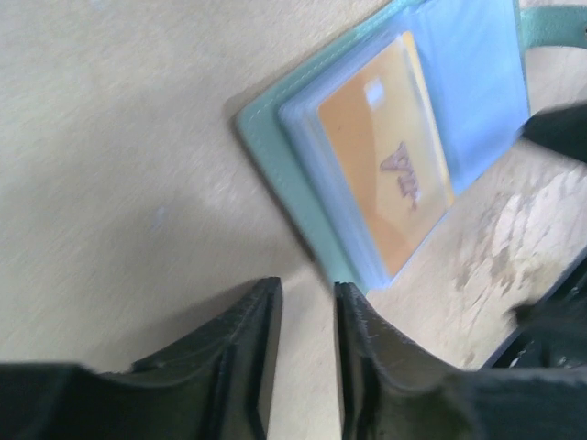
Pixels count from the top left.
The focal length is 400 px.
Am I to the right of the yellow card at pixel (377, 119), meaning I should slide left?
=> no
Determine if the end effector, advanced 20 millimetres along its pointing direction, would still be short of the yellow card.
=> yes
